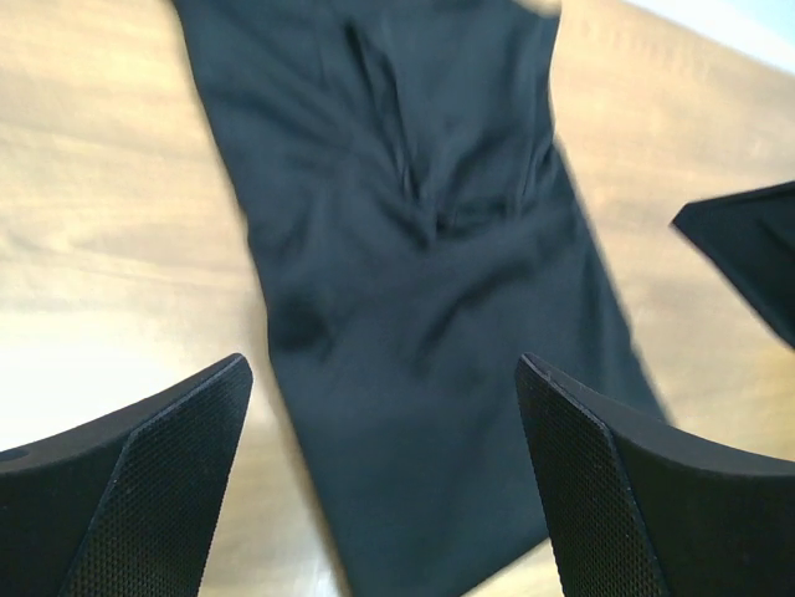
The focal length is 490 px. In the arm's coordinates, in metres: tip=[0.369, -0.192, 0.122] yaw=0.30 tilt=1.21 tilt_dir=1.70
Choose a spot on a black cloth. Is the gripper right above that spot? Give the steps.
Black cloth: pixel (420, 241)
Spot straight below the gripper: (299, 400)
Error right in the picture ≈ 0.067 m
Error up in the picture ≈ 0.098 m
Picture right, in the arm's axes = (cos(yaw), sin(yaw)) = (cos(0.30), sin(0.30)) = (0.955, 0.296)
Picture up, in the arm's axes = (-sin(yaw), cos(yaw)) = (-0.296, 0.955)
Move = error right × picture right + error up × picture up = 0.067 × (0.955, 0.296) + 0.098 × (-0.296, 0.955) = (0.035, 0.113) m
New position = tip + move = (0.369, -0.192) + (0.035, 0.113) = (0.404, -0.079) m
Length of the move = √(0.035² + 0.113²) = 0.118 m
Lined up (within 0.02 m)? 0.118 ≥ 0.02, so no
